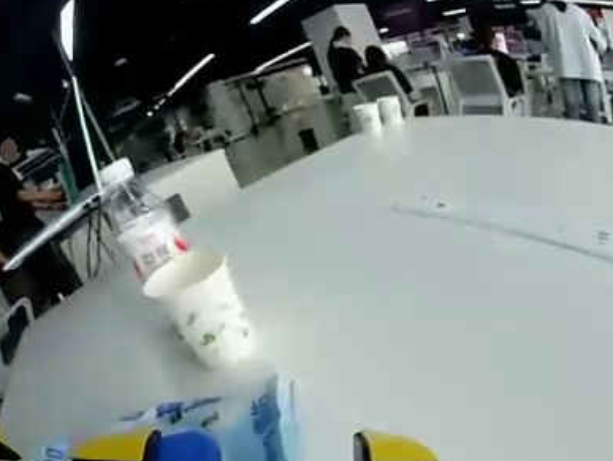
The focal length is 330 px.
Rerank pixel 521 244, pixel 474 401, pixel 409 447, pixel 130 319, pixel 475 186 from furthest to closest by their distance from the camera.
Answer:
pixel 475 186, pixel 130 319, pixel 521 244, pixel 474 401, pixel 409 447

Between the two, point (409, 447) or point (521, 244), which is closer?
point (409, 447)

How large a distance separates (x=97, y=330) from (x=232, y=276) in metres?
0.205

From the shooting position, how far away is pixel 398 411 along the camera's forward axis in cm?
16.5

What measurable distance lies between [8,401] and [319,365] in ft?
1.395

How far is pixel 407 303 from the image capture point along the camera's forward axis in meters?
0.249

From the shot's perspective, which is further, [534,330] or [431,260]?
[431,260]

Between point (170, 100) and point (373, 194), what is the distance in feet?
16.671

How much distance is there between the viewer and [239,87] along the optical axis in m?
5.002

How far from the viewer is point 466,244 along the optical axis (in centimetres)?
29.6

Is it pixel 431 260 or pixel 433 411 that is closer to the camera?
pixel 433 411

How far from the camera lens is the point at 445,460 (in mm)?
128

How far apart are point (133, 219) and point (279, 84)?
533.6cm

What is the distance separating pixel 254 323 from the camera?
0.933 feet

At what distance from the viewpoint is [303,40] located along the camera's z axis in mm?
5076

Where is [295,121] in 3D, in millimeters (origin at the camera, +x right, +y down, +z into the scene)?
(-123, -1649, 4853)

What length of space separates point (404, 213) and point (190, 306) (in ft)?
0.918

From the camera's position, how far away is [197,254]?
264 millimetres

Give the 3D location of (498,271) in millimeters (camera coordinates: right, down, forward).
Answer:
(161, 27, 246)

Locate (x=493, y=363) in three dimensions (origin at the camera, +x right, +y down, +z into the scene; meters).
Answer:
(0.119, 0.074, 0.171)

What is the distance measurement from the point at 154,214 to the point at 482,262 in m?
0.289

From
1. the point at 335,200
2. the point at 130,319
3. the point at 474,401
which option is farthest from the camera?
the point at 335,200

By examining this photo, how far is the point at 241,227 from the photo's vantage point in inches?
21.18
